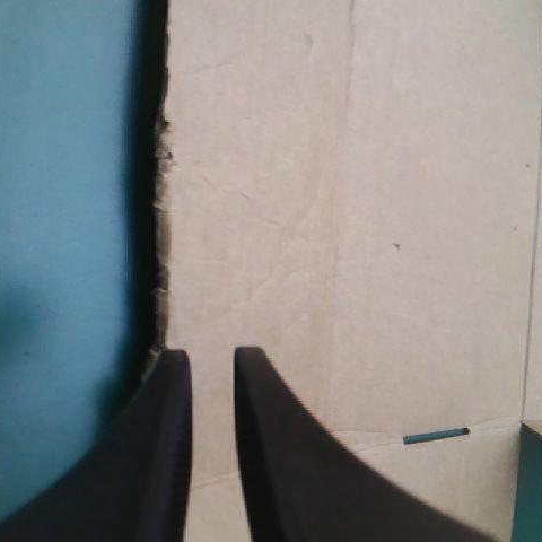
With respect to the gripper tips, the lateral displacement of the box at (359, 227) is 7 centimetres right.
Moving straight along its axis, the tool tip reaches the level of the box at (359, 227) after 14 centimetres.
